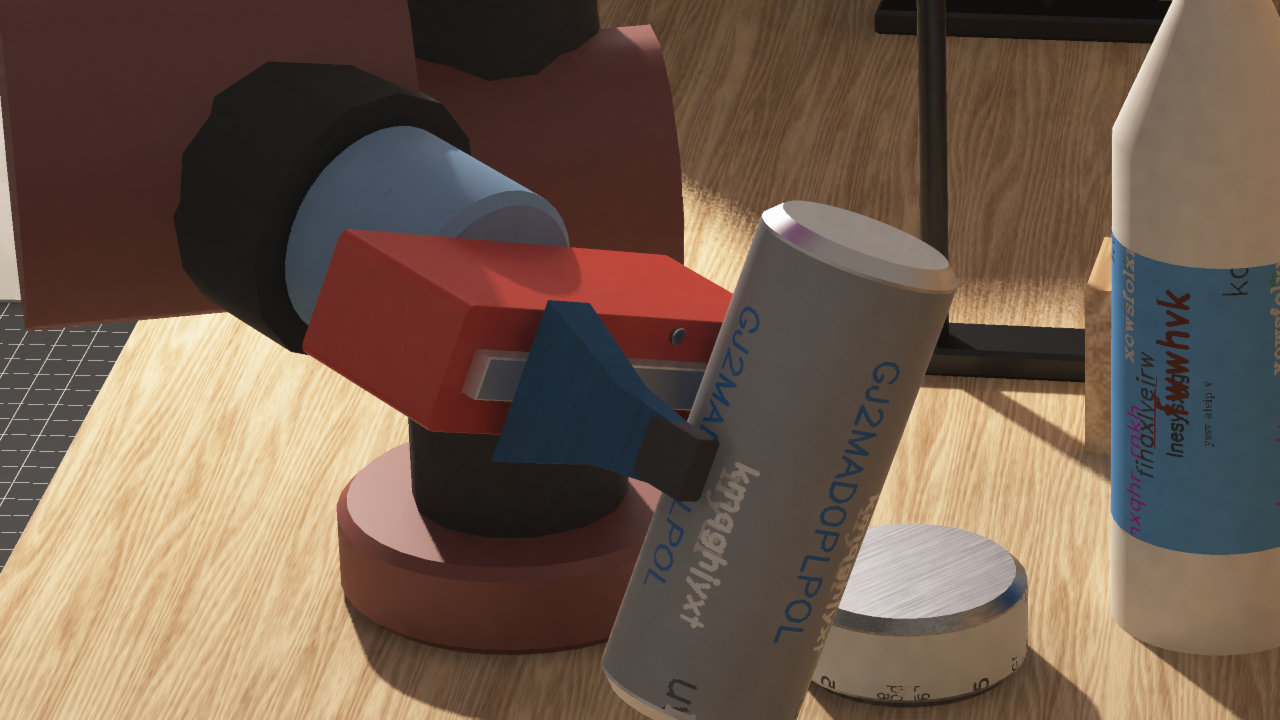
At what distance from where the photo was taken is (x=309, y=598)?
1.977 metres

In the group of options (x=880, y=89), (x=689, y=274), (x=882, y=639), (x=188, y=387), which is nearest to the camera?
(x=689, y=274)

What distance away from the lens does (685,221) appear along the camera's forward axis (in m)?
2.302

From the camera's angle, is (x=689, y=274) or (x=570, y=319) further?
(x=689, y=274)

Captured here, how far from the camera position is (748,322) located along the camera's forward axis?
1.350 m

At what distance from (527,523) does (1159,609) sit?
23.0cm

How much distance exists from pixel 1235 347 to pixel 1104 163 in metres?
0.492

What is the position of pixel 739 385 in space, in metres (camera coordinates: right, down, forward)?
(0.025, 0.006, 1.351)

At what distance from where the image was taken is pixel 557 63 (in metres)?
1.894

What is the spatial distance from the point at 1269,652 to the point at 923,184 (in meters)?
0.294

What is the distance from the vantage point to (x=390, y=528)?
6.394ft

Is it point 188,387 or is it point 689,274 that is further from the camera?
point 188,387

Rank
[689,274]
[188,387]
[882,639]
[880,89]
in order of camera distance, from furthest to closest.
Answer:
[880,89] > [188,387] > [882,639] > [689,274]

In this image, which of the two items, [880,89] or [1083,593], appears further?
[880,89]

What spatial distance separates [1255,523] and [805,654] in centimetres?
55.0

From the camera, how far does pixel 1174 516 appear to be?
1.894 m

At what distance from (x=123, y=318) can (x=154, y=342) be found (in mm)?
695

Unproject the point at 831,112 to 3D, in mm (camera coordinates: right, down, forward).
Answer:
(86, -112, 2415)

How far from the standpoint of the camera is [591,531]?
194.1 cm

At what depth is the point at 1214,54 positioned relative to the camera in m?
1.836

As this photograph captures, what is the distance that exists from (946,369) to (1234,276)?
302 mm

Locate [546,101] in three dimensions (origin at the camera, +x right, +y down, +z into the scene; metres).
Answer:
(-0.033, -0.091, 1.881)

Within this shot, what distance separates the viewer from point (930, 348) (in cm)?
135.6
